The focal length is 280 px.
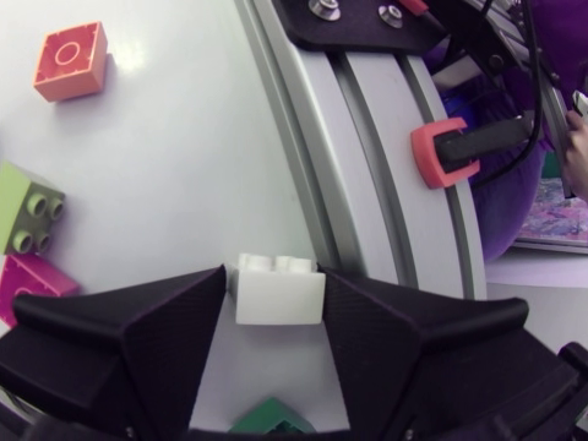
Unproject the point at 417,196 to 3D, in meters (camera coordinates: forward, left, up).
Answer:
(0.107, -0.051, 0.009)

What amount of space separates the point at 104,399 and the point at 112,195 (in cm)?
9.5

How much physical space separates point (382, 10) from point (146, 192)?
0.469ft

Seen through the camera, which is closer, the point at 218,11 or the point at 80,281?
the point at 80,281

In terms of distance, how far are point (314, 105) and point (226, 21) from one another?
88mm

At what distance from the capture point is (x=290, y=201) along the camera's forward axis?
13.0 centimetres

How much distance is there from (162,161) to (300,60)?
73mm

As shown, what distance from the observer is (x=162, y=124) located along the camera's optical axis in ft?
0.364

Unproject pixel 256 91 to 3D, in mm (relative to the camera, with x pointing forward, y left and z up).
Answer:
(128, 18, 65)

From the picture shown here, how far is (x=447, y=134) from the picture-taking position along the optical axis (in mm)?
102

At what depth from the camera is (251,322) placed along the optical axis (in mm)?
91

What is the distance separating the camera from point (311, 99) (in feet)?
0.311

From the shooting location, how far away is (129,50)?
0.344 feet

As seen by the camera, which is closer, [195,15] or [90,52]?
[90,52]

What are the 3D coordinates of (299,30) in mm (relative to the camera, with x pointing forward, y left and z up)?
(88, -4, 72)

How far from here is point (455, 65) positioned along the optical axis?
140 mm

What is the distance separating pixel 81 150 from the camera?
97 millimetres

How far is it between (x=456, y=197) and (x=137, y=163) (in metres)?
0.149

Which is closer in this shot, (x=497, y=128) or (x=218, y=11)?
(x=497, y=128)

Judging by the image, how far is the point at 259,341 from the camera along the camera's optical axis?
121 millimetres

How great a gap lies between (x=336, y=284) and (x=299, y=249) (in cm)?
4.7
